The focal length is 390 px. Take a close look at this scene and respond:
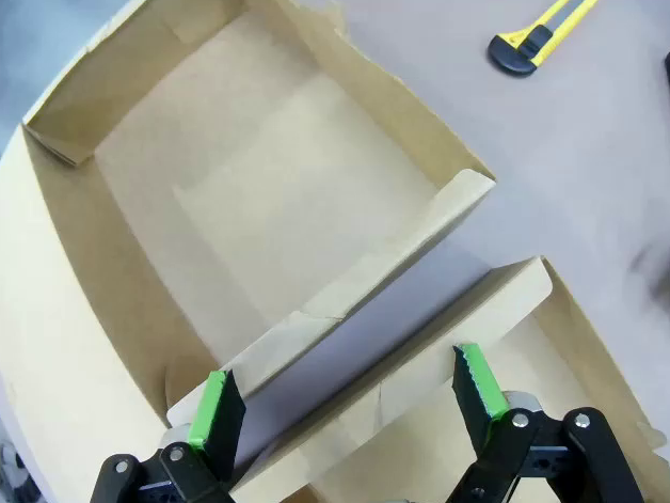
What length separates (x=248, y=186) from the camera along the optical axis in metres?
0.257

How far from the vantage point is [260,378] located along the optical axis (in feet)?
0.493

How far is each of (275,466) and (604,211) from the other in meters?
0.255

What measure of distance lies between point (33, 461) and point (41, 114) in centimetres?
33.9

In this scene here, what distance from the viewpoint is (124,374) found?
0.541ft

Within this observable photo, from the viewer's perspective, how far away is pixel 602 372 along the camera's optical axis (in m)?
0.164

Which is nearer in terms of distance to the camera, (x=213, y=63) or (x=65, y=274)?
(x=65, y=274)

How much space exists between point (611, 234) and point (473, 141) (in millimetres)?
119

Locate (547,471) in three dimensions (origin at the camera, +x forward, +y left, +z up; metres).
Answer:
(0.082, -0.058, -0.059)

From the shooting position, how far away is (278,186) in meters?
0.254

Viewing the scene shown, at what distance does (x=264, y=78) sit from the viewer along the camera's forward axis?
264mm

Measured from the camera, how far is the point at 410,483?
22.3 centimetres

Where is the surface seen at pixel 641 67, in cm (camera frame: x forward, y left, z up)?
(22.6, -25.9, 15.6)

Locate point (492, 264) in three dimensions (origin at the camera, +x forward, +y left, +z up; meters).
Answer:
(0.231, -0.099, -0.008)

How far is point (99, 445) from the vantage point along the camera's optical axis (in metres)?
0.169

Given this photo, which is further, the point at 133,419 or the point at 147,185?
the point at 147,185

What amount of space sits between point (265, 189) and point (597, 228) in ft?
0.756

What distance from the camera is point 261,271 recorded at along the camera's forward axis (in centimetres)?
25.0

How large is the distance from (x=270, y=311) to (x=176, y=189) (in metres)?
0.113

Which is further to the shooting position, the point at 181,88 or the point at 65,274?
the point at 181,88

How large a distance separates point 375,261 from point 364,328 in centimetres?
9.1
